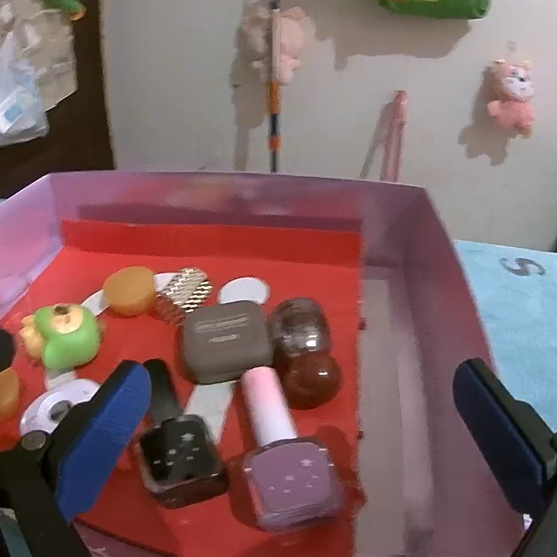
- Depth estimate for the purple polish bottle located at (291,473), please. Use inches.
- About 4.8 in from the camera.
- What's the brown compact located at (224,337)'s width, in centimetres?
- About 4.6 cm.
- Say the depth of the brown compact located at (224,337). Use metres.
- It's 0.186 m away.
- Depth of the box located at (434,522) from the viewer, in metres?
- Approximately 0.118 m.
